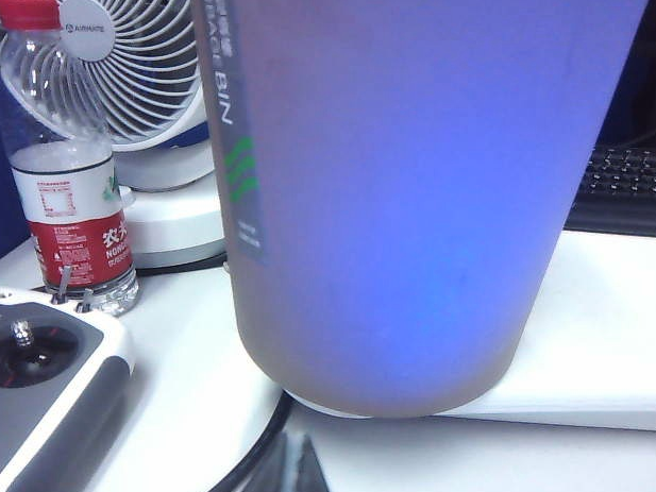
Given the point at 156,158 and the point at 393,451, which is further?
the point at 156,158

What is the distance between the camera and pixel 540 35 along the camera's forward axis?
0.147 meters

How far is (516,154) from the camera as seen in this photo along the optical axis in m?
0.168

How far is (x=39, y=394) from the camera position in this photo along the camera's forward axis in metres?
0.248

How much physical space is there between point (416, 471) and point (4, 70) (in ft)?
1.109

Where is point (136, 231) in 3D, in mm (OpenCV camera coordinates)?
(-162, -13, 416)

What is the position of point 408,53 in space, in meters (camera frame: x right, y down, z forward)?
(0.024, -0.058, 0.144)

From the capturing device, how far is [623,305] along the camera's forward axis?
0.307m

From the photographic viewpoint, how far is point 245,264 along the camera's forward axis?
0.720ft

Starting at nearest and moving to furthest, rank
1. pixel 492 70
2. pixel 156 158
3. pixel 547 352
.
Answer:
1. pixel 492 70
2. pixel 547 352
3. pixel 156 158

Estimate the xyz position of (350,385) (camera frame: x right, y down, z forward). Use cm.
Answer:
(1.0, 6.4, 22.1)

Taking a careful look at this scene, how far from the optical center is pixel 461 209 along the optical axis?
0.572 feet

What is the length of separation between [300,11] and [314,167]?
0.162 ft

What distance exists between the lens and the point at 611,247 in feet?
1.214

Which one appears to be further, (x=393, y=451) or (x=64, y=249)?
(x=64, y=249)

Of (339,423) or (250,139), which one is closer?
(250,139)

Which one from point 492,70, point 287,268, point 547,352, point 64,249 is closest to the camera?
point 492,70

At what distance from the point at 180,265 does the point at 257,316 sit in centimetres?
23.5

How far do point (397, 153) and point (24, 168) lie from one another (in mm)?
270

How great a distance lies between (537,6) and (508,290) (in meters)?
0.113

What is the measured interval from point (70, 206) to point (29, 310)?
2.99 inches

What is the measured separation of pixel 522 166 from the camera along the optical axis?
17.2cm

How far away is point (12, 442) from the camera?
8.72 inches
